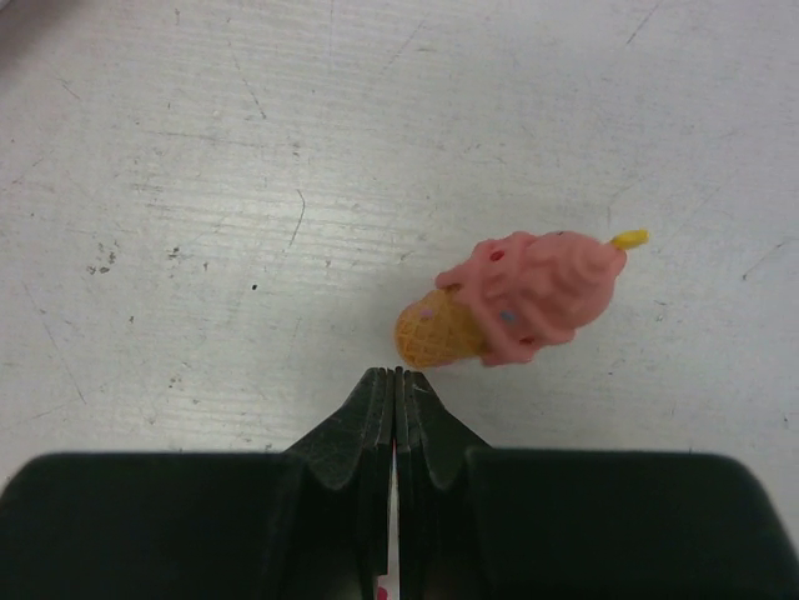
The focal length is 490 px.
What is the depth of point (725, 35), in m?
0.18
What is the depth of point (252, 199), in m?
0.18
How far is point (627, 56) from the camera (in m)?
0.18
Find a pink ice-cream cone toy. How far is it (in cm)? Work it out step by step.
Location: (526, 290)
Edge pixels: (519, 233), (523, 361)
Size in the image = √((523 − 519)² + (361 − 233)²) = 128 px
Actual size ≈ 3.7 cm
Depth = focal length × actual size ÷ size in the image = 490 × 3.7 ÷ 128 = 14.2 cm
